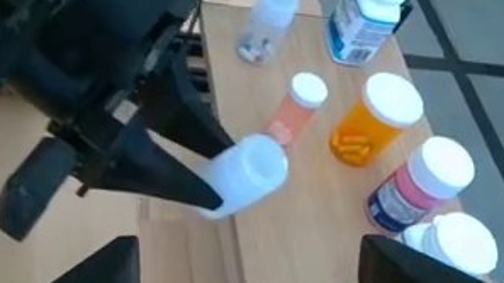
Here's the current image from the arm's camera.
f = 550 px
Question: From this photo, how wide is the white cap at pixel [391, 95]?
A. 4 cm B. 2 cm C. 1 cm D. 3 cm
Answer: A. 4 cm

Question: What's the depth to the white bottle at pixel [364, 19]?
A. 22 cm B. 45 cm
Answer: B. 45 cm

Question: camera to the white cap at pixel [391, 95] distance pls
A. 77 cm B. 39 cm
Answer: B. 39 cm

